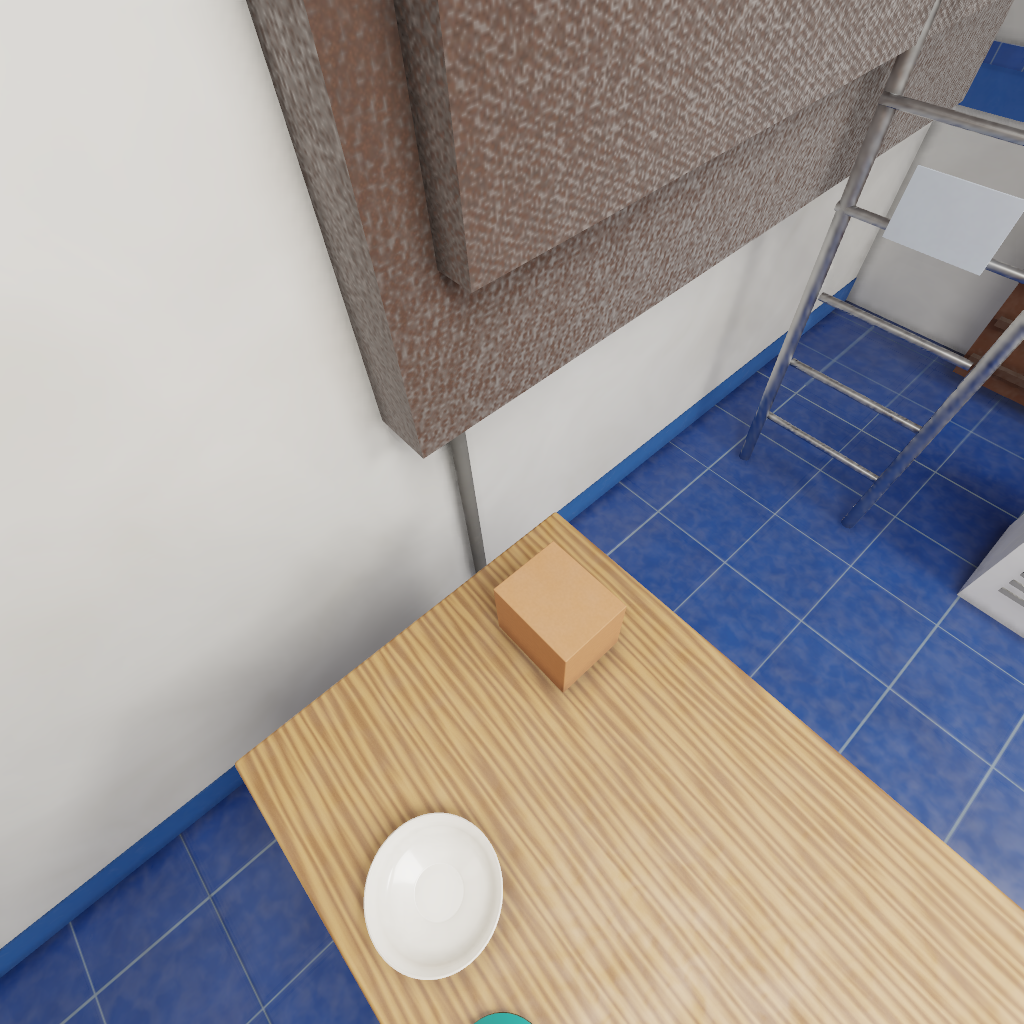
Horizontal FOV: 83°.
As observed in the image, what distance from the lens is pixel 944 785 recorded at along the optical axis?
159.5cm

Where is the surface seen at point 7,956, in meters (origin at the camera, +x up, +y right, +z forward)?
(-1.083, -1.229, 1.408)

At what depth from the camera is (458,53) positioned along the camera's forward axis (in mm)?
602

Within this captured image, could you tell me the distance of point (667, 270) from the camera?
1291mm

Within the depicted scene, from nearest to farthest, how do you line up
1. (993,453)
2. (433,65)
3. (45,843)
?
1. (433,65)
2. (45,843)
3. (993,453)

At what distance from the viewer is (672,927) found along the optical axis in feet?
2.48

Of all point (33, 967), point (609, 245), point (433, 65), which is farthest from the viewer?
point (33, 967)

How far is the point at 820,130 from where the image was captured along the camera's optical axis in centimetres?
137.4

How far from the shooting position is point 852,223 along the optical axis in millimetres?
2275

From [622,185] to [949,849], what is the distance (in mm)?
1066

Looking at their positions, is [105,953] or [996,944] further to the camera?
[105,953]

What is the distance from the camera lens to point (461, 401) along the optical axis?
108.0 centimetres

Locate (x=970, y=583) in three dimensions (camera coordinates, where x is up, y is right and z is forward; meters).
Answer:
(-0.230, 1.473, 1.855)

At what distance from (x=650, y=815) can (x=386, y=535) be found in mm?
866

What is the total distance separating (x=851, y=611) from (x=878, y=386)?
1.14 m

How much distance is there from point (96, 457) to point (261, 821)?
1.24 m

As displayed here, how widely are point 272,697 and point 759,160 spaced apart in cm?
174.0

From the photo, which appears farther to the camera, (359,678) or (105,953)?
(105,953)

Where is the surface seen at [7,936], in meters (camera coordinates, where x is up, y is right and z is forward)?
(-1.005, -1.194, 1.368)

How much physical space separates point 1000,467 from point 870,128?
148.5 centimetres

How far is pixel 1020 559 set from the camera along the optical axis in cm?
168.3

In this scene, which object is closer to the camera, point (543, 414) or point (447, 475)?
point (447, 475)

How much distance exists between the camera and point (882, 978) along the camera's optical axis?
718mm
